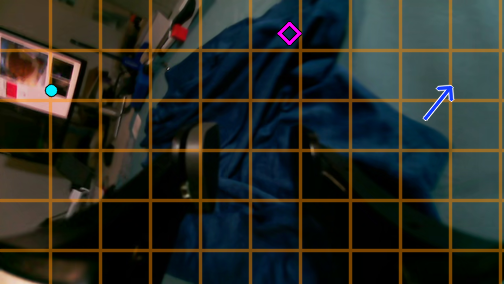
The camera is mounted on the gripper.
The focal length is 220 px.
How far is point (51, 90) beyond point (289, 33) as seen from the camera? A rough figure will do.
621 mm
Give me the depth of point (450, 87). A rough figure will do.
125 mm
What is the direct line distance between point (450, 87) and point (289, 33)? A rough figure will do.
146 mm
